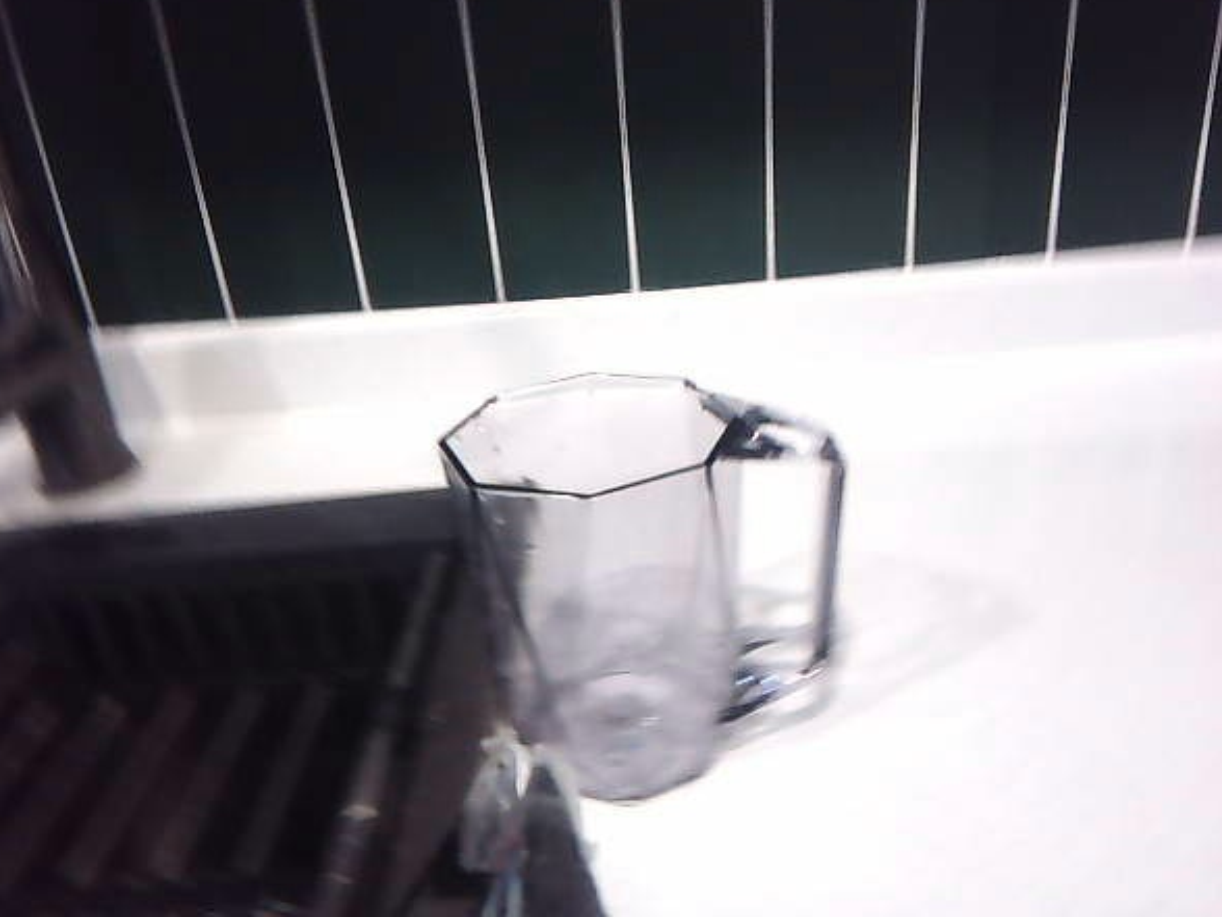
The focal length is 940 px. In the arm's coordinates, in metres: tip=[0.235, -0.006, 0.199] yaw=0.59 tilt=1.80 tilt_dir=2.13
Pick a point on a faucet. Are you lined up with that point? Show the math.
Faucet: pixel (25, 364)
Where the gripper would land if it went straight down: below the picture
Gap right in the picture ~ -0.265 m
Gap up in the picture ~ 0.336 m
Picture right, in the arm's axes = (cos(yaw), sin(yaw)) = (cos(0.59), sin(0.59)) = (0.831, 0.556)
Picture up, in the arm's axes = (-sin(yaw), cos(yaw)) = (-0.556, 0.831)
Move = gap right * picture right + gap up * picture up = -0.265 * (0.831, 0.556) + 0.336 * (-0.556, 0.831) = (-0.407, 0.132) m
Goal = tip + move = (0.235, -0.006) + (-0.407, 0.132) = (-0.172, 0.126) m
Distance to move = sqrt((-0.407)**2 + 0.132**2) = 0.428 m
Lined up (within 0.02 m)? 0.428 >= 0.02, so no
